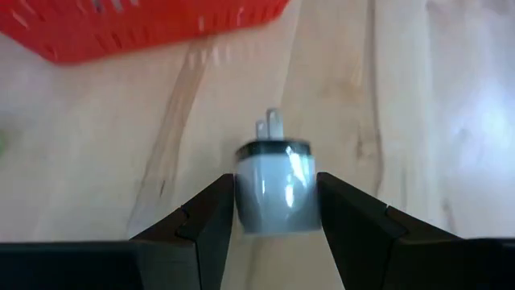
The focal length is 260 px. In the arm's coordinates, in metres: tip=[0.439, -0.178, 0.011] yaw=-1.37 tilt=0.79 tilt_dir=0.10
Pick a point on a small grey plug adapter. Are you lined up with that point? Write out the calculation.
Small grey plug adapter: pixel (275, 191)
Where the gripper would land if lowered vertically: (283, 189)
Gap right in the picture ≈ -0.004 m
Gap up in the picture ≈ -0.003 m
Picture right, in the arm's axes = (cos(yaw), sin(yaw)) = (cos(-1.37), sin(-1.37)) = (0.199, -0.980)
Picture up, in the arm's axes = (-sin(yaw), cos(yaw)) = (0.980, 0.199)
Move = gap right × picture right + gap up × picture up = -0.004 × (0.199, -0.980) + (-0.003) × (0.980, 0.199) = (-0.004, 0.003) m
Goal = tip + move = (0.439, -0.178) + (-0.004, 0.003) = (0.435, -0.175) m
Distance to move = √((-0.004)² + 0.003²) = 0.005 m
Lined up (within 0.02 m)? 0.005 < 0.02, so yes
